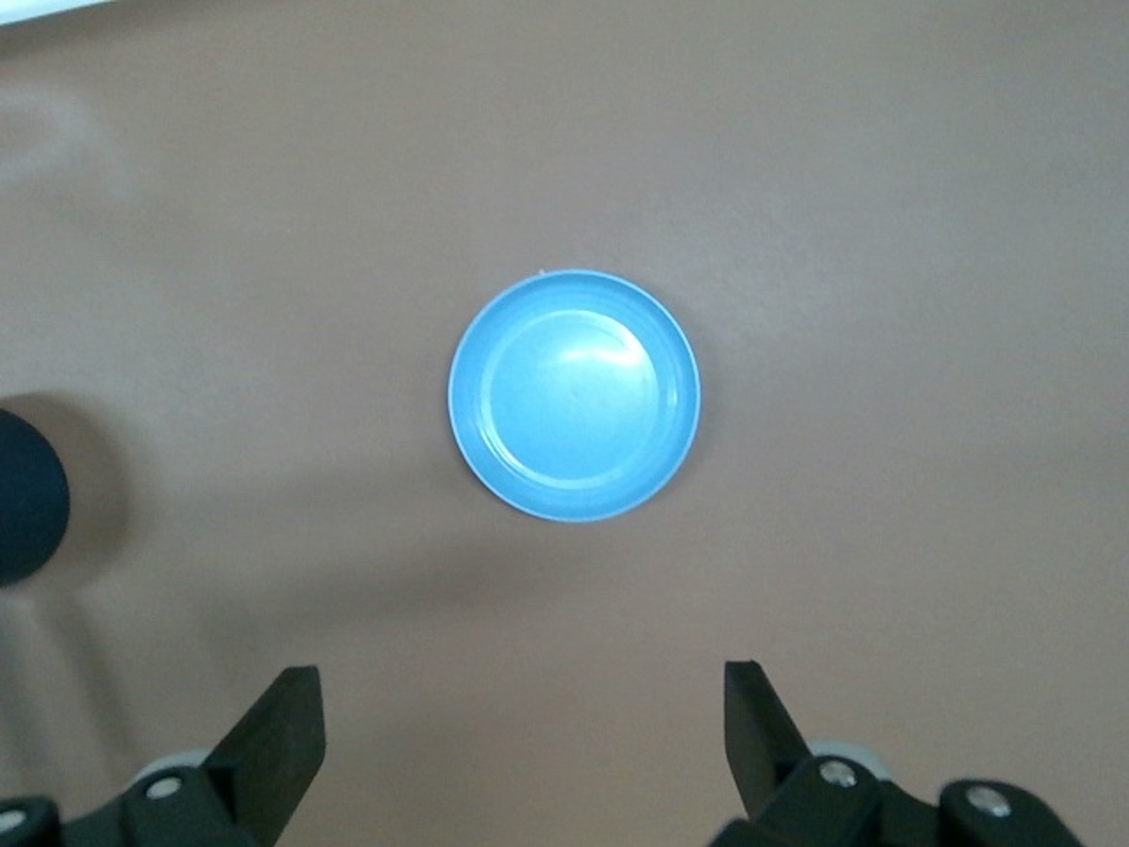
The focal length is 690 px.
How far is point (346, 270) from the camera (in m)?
0.554
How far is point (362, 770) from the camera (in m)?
0.591
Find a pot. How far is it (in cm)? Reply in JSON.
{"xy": [29, 496], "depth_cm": 52.8}
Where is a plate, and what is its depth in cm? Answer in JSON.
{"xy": [575, 390], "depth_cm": 55.2}
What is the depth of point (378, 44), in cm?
53.9
